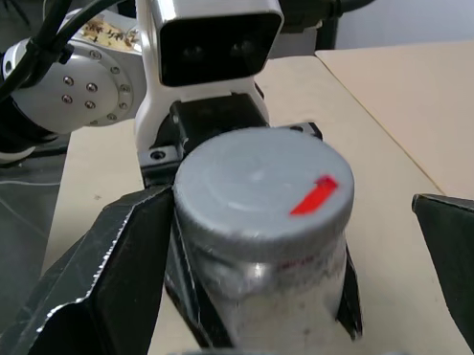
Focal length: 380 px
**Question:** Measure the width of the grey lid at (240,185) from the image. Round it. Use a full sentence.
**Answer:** Edge to edge, the grey lid at (240,185) spans 4 cm.

